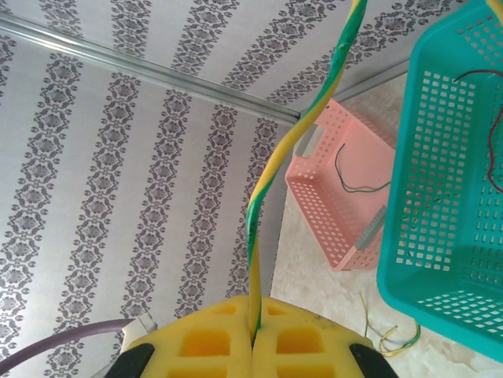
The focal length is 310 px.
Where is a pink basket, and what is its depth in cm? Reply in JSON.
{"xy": [338, 216], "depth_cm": 63.4}
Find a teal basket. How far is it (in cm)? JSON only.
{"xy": [441, 269], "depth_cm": 39.2}
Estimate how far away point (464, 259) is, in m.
0.391
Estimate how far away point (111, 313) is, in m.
0.755
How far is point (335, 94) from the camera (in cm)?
76.2
